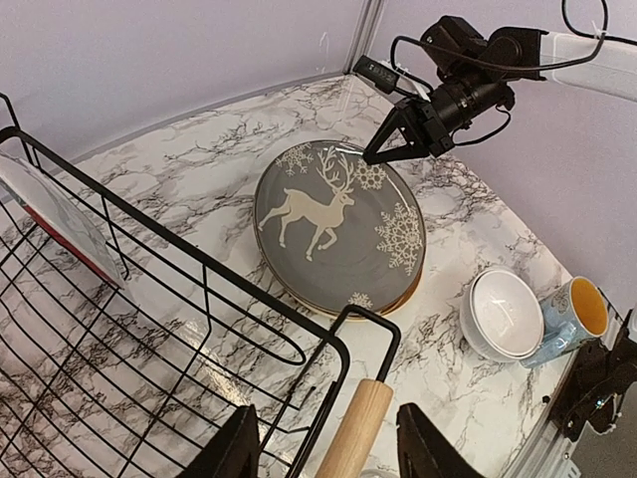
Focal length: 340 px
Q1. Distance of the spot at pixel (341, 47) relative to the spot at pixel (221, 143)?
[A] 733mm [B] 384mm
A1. [B]

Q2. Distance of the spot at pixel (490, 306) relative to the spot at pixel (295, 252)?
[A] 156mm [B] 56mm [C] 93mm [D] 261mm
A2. [D]

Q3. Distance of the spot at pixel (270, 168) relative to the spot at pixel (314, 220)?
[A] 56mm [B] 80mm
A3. [B]

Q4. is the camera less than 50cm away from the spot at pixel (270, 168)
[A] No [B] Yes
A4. [B]

